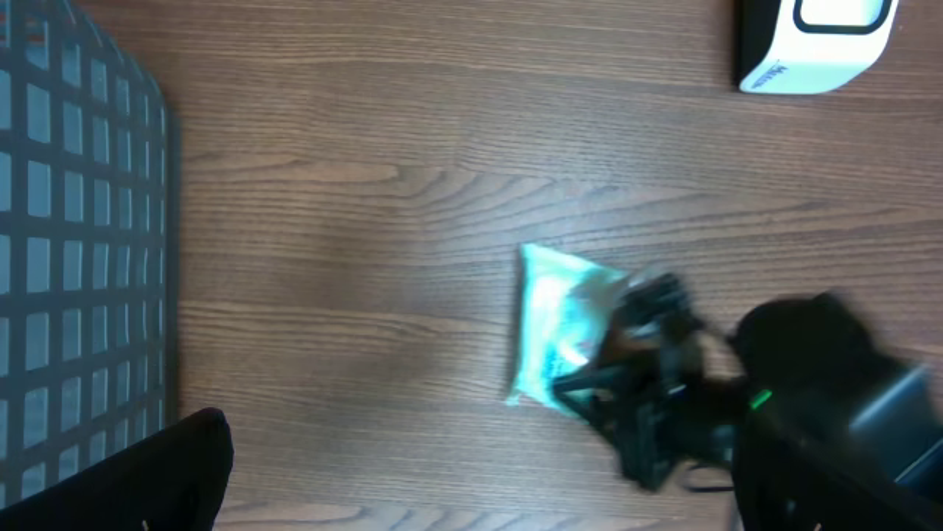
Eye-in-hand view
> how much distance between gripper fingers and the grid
0.270 m
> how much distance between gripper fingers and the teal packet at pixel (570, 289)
0.321 m
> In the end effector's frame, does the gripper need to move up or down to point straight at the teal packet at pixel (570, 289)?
down
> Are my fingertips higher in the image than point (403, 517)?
yes
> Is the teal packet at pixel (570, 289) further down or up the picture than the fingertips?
up
